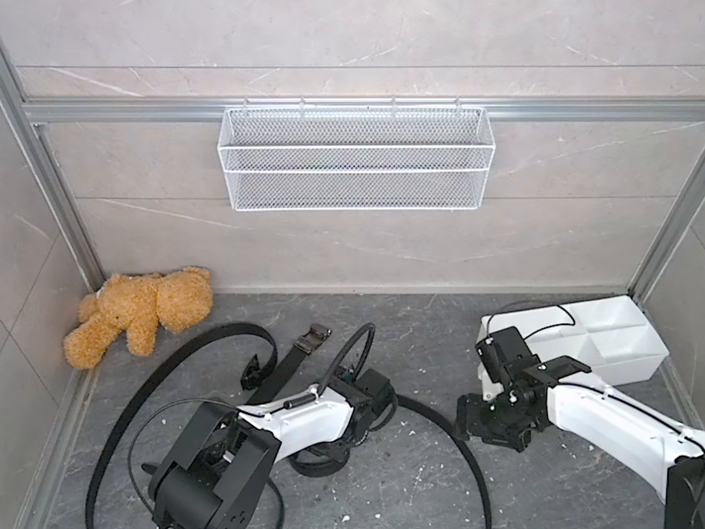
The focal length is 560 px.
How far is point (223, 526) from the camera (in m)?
0.53
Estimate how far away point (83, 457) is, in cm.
98.4
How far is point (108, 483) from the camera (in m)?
0.95
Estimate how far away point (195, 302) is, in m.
1.08
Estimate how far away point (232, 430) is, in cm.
58.5
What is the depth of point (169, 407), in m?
0.54
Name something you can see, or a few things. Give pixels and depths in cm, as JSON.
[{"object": "brown teddy bear", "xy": [175, 300], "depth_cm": 108.1}]
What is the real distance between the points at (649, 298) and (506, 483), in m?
0.62
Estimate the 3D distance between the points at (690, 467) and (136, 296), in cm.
94.5
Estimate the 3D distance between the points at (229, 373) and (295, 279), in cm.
27.5
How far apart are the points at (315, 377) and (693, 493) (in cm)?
71.3
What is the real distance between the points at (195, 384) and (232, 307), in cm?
20.9
